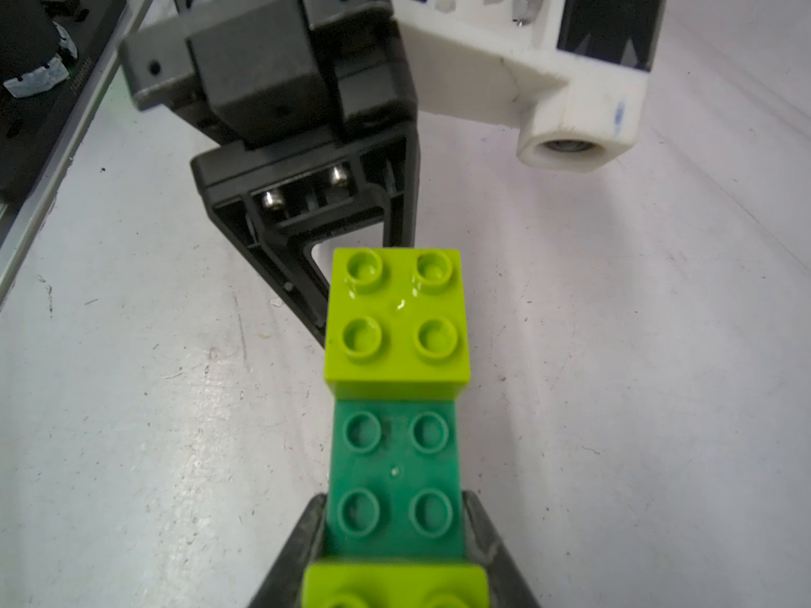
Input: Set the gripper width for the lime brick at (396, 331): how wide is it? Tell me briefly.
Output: 32 millimetres or so.
